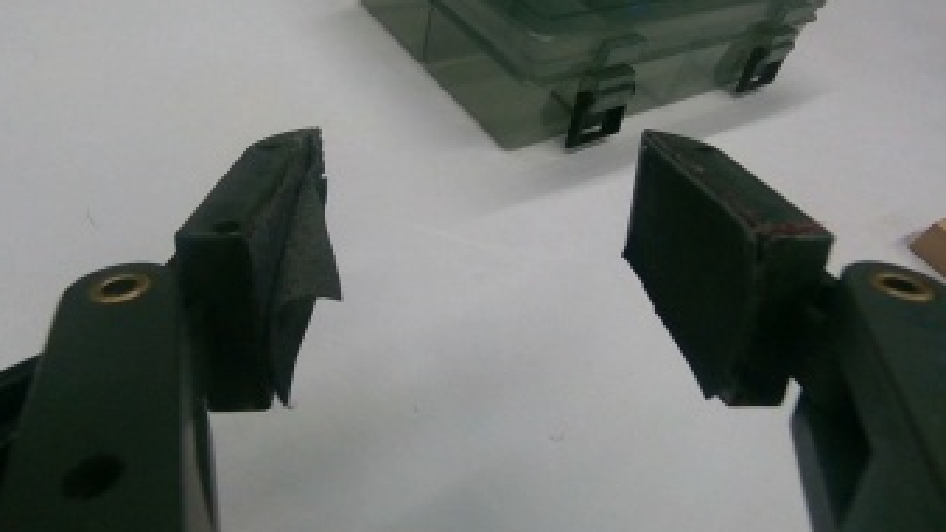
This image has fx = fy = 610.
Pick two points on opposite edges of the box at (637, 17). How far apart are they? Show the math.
Real size ≈ 20.9 cm
Edges: (381, 24), (815, 13)
Size in the image = sqrt((815 - 381)^2 + (24 - 13)^2) = 434 px
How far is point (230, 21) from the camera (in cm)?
26.9
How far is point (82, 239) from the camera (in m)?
0.172
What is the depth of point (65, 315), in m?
0.068
